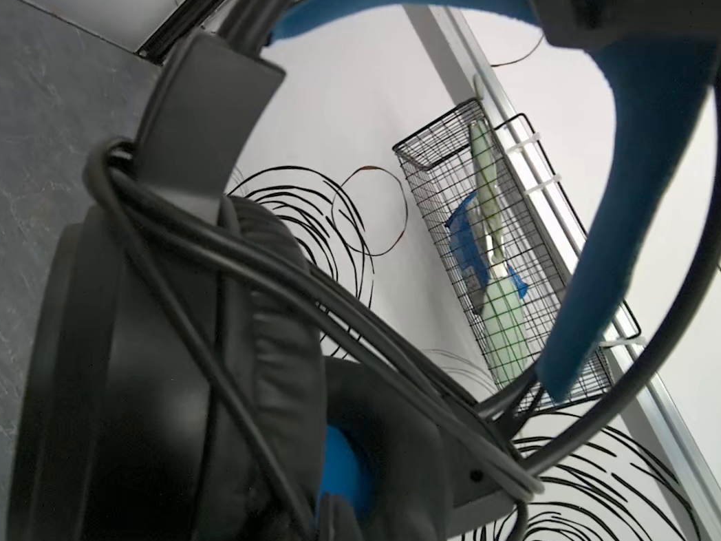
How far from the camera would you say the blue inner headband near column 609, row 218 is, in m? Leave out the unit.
0.139
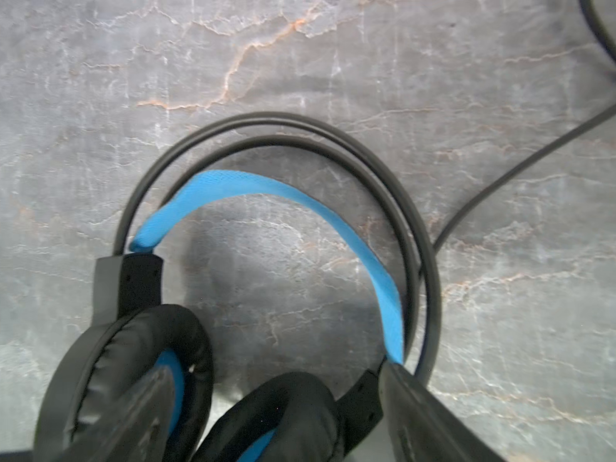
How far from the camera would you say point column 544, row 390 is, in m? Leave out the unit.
0.152
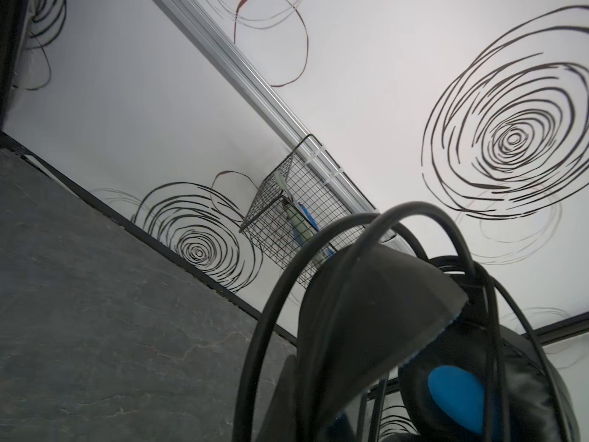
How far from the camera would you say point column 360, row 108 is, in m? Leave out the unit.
0.417
